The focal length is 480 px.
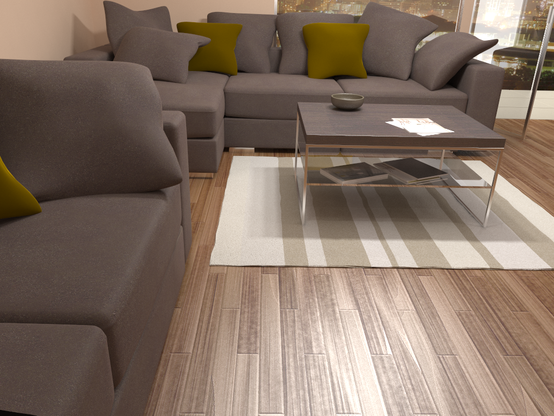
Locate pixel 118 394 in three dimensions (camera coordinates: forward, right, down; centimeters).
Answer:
(125, -41, 49)

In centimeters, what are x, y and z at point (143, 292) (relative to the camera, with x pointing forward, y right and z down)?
(143, -40, 25)

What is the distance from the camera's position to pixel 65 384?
945 millimetres

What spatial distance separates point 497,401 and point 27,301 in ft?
4.97

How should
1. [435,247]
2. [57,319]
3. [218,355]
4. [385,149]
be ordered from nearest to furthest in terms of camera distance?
[57,319] → [218,355] → [435,247] → [385,149]

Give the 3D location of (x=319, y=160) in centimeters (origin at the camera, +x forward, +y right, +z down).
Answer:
(315, 28, -31)

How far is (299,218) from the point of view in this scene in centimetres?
294

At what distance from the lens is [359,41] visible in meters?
4.39

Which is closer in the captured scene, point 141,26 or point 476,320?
point 476,320

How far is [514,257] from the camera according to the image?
101 inches

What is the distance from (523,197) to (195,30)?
3.15 meters

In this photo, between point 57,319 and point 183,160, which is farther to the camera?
point 183,160

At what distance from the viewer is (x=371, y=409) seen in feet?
5.27

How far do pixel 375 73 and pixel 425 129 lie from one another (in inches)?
75.2

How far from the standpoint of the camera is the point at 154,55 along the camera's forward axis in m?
3.86

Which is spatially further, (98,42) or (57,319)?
(98,42)

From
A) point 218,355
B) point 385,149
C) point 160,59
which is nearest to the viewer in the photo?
point 218,355

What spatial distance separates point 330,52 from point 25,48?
2.48 metres

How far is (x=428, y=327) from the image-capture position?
2.01 m

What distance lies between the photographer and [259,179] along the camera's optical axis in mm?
3540

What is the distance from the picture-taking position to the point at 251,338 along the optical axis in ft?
6.30

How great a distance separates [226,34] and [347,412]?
12.4 feet

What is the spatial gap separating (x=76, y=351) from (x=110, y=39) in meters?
3.68
